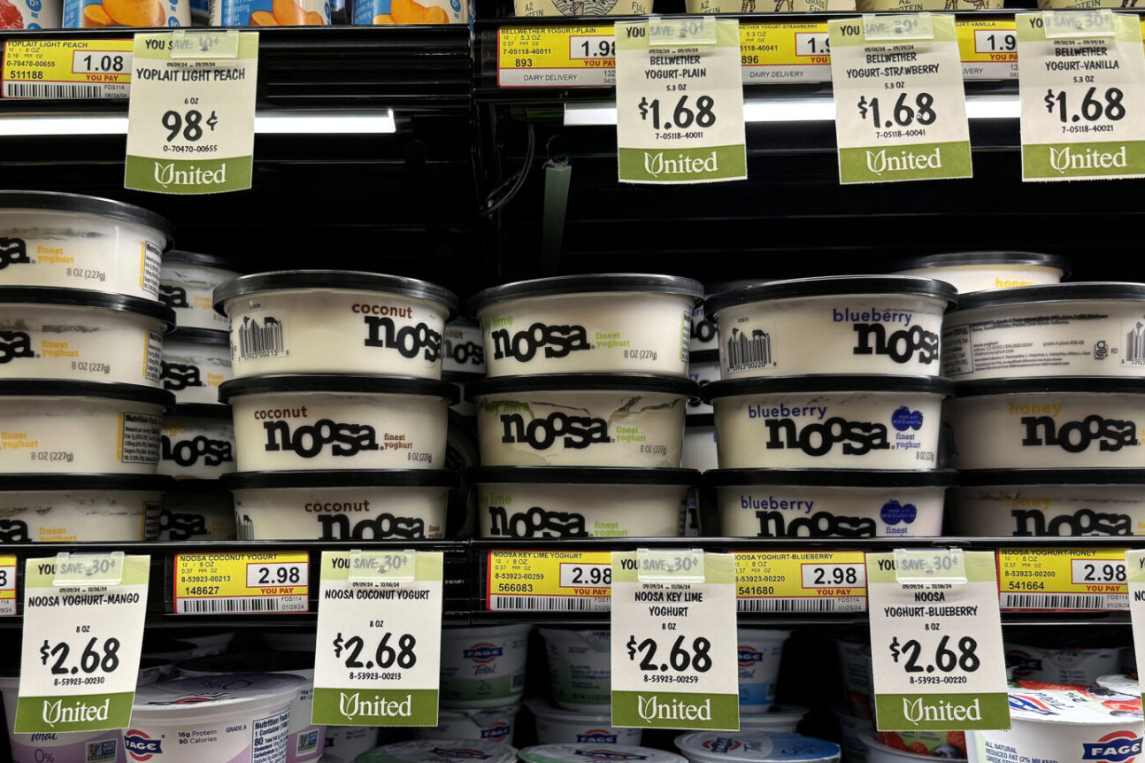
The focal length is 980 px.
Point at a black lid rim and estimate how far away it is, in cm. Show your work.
Pixel: (832, 291)
Edge pixels: (703, 304), (954, 288)
Span in pixels = √((954 − 703)² + (304 − 288)²) = 252 px
Actual span ≈ 11.9 cm
Depth = focal length × actual span ÷ span in pixels = 980 × 11.9 ÷ 252 = 46.3 cm
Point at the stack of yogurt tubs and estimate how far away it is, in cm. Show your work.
Pixel: (45, 369)
Edge pixels: (42, 193), (52, 539)
Span in pixels = √((52 − 42)² + (539 − 193)²) = 346 px
Actual span ≈ 16.9 cm
Depth = focal length × actual span ÷ span in pixels = 980 × 16.9 ÷ 346 = 47.9 cm
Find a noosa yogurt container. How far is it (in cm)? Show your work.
Pixel: (832, 327)
Edge pixels: (718, 330), (942, 322)
Span in pixels = √((942 − 718)² + (330 − 322)²) = 224 px
Actual span ≈ 10.7 cm
Depth = focal length × actual span ÷ span in pixels = 980 × 10.7 ÷ 224 = 46.8 cm
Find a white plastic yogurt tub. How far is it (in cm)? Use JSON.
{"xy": [47, 242], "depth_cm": 47.7}
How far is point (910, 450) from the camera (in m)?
0.460
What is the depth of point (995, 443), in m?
0.485
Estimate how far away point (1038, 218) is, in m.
0.665
